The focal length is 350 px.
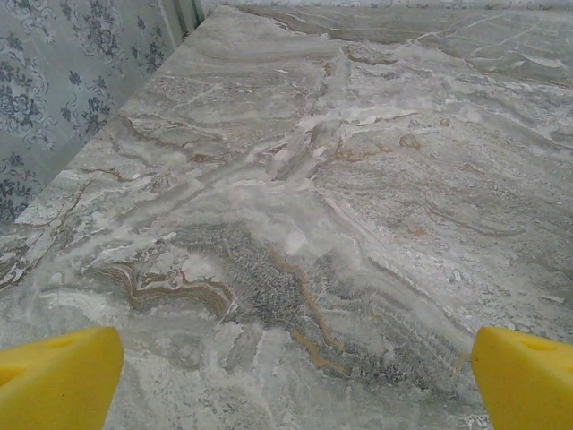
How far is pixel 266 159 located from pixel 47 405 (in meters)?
0.19

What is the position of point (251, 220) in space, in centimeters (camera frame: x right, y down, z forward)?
(-2.3, 0.3, 20.5)

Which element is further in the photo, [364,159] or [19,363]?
[364,159]

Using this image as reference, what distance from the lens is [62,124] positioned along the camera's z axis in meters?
0.31

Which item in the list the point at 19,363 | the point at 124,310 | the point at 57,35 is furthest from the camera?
the point at 57,35

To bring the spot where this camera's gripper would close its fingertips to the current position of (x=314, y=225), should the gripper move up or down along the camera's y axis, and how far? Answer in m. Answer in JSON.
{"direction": "up", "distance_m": 0.030}

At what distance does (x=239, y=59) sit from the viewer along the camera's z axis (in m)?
0.33

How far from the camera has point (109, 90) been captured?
35.1 centimetres

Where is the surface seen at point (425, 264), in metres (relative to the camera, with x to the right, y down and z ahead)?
(0.068, 0.025, 0.177)

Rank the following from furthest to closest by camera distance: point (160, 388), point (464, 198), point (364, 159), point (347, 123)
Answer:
point (347, 123) → point (364, 159) → point (464, 198) → point (160, 388)

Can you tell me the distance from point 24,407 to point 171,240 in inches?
5.55

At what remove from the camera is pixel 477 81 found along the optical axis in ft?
0.90

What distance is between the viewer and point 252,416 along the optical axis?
0.460ft

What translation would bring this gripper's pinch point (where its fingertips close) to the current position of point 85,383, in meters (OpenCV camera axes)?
(-0.048, 0.003, -0.013)

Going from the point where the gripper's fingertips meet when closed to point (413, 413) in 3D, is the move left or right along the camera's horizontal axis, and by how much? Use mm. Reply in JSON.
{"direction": "right", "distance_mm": 46}

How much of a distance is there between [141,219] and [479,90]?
26.1cm

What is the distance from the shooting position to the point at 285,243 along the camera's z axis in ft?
0.63

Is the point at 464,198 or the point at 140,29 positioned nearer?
the point at 464,198

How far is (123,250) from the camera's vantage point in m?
0.20

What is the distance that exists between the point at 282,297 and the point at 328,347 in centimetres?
3.2

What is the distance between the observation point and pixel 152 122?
0.28 m

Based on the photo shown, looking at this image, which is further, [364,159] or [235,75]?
[235,75]

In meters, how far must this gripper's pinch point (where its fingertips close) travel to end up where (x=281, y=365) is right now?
0.07

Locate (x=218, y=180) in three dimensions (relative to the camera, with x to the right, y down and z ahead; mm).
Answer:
(-47, -23, 228)

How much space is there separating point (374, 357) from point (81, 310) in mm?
146

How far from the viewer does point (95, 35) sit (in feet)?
1.07

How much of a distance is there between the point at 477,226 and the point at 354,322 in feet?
0.29
